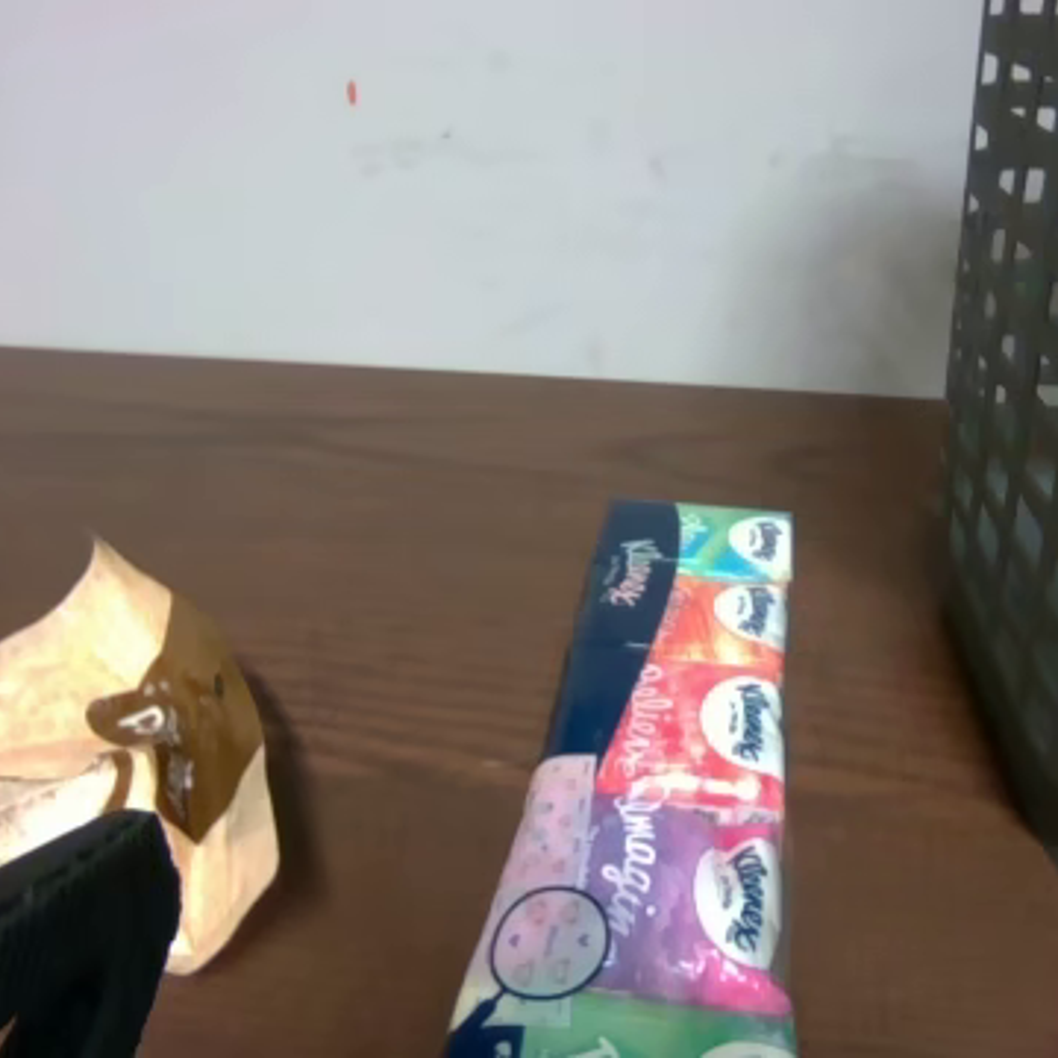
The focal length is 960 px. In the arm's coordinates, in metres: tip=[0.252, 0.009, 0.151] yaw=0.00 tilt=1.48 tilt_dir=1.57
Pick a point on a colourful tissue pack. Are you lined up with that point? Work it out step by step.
Colourful tissue pack: pixel (665, 794)
Going straight down, the gripper lands: below the picture
Offset right in the picture ≈ 0.014 m
Offset up in the picture ≈ 0.109 m
Picture right, in the arm's axes = (cos(yaw), sin(yaw)) = (cos(0.00), sin(0.00)) = (1.000, 0.000)
Picture up, in the arm's axes = (-sin(yaw), cos(yaw)) = (0.000, 1.000)
Move = offset right × picture right + offset up × picture up = 0.014 × (1.000, 0.000) + 0.109 × (0.000, 1.000) = (0.014, 0.109) m
New position = tip + move = (0.252, 0.009) + (0.014, 0.109) = (0.266, 0.118) m
Length of the move = √(0.014² + 0.109²) = 0.110 m
Lined up (within 0.02 m)? 0.110 ≥ 0.02, so no
